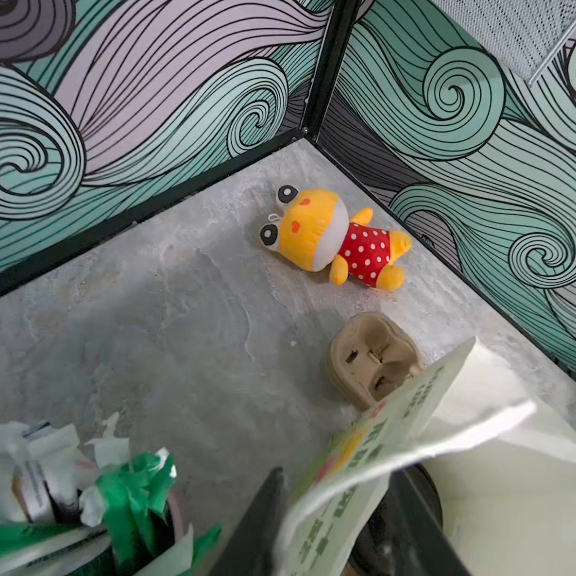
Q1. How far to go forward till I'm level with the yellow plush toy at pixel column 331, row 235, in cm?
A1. 37.2 centimetres.

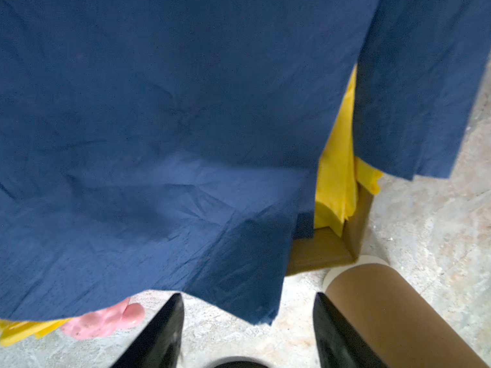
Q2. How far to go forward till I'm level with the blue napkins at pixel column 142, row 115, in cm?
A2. 3.0 centimetres.

